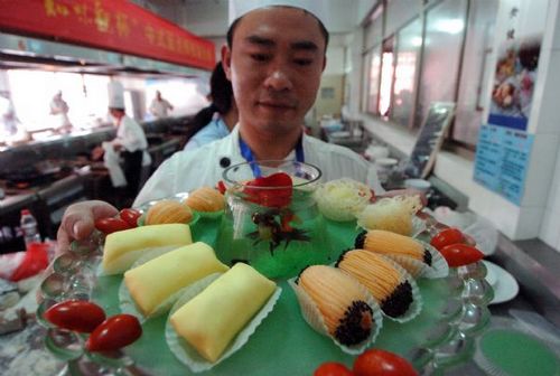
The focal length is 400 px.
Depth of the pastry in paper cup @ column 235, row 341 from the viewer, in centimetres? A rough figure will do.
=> It's roughly 26 cm from the lens.
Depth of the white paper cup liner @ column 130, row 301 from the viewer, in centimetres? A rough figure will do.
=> It's roughly 29 cm from the lens.
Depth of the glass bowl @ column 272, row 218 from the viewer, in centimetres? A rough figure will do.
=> It's roughly 36 cm from the lens.
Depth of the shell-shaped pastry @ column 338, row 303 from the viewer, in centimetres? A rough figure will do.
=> It's roughly 27 cm from the lens.
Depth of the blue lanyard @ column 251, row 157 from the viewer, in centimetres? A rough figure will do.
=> It's roughly 71 cm from the lens.
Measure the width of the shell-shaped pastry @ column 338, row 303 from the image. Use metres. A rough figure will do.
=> Somewhere near 0.03 m.
